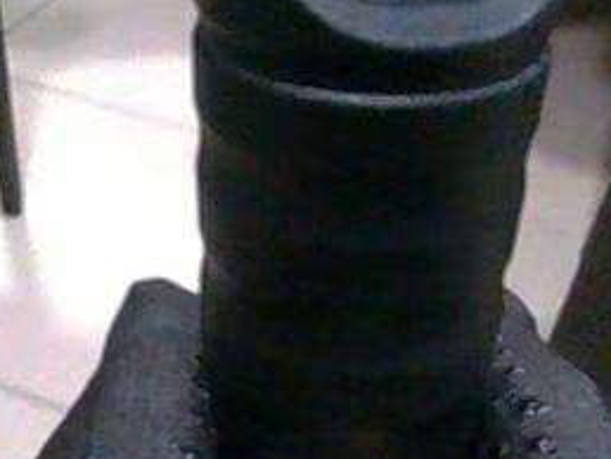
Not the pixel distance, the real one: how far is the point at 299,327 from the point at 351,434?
1.0 cm.
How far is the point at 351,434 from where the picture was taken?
7.1 cm.
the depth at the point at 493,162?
6.3 cm.
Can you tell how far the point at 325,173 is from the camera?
6.1 cm.
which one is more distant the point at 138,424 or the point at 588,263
The point at 588,263.
